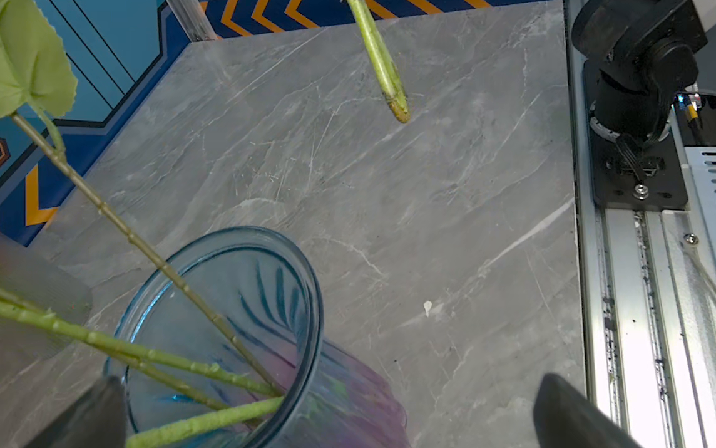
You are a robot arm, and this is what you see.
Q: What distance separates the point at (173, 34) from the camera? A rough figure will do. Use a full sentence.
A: Looking through the camera, the point at (173, 34) is about 84 cm away.
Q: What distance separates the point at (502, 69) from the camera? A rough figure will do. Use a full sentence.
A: Looking through the camera, the point at (502, 69) is about 55 cm away.
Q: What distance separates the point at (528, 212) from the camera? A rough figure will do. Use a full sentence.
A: Looking through the camera, the point at (528, 212) is about 43 cm away.
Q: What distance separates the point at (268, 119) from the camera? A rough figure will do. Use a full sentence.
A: Looking through the camera, the point at (268, 119) is about 62 cm away.
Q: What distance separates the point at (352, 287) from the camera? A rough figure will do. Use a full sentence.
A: Looking through the camera, the point at (352, 287) is about 43 cm away.
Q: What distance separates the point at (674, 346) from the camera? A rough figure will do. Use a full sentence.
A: Looking through the camera, the point at (674, 346) is about 34 cm away.
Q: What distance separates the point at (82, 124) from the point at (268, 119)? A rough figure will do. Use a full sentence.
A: From the point at (82, 124) to the point at (268, 119) it is 35 cm.
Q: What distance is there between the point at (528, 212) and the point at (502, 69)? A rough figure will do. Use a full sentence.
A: The distance separating the point at (528, 212) and the point at (502, 69) is roughly 21 cm.
